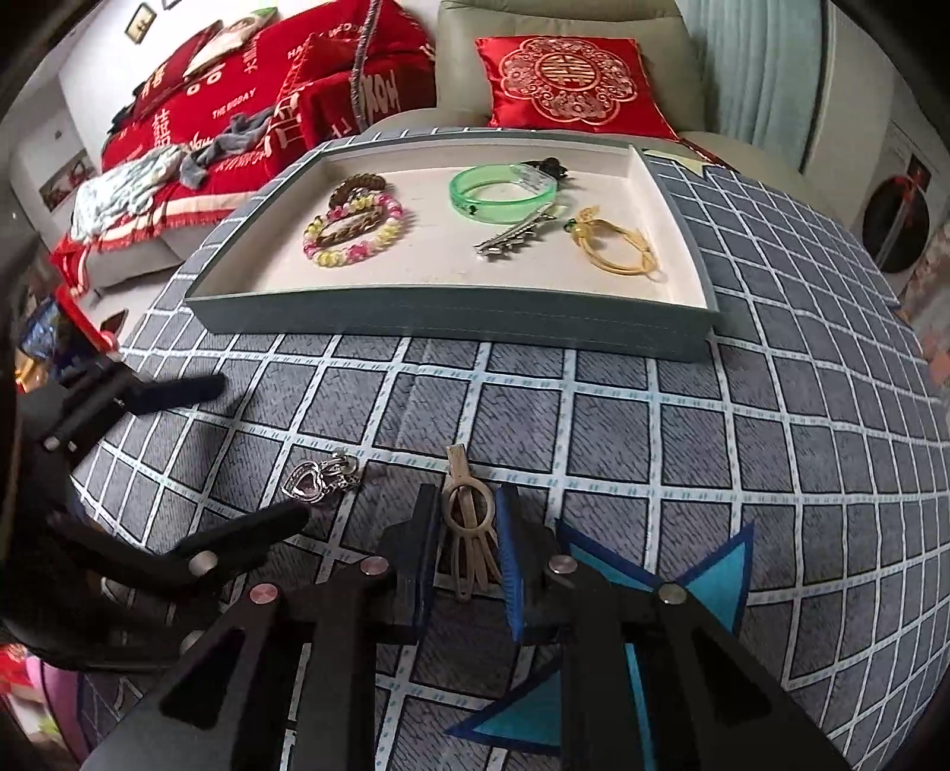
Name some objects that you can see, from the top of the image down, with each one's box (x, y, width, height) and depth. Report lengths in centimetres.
1. shallow rectangular tray: [186, 130, 531, 229], 19.1 cm
2. green bangle: [449, 164, 109, 60], 22.1 cm
3. brown braided bracelet: [329, 173, 58, 35], 24.7 cm
4. pink yellow beaded bracelet: [303, 193, 101, 74], 21.9 cm
5. silver hair clip: [474, 202, 83, 58], 19.7 cm
6. brown braided bracelet: [314, 206, 71, 42], 22.8 cm
7. silver hair clip: [281, 451, 78, 53], 13.8 cm
8. silver heart pendant: [282, 461, 45, 43], 13.7 cm

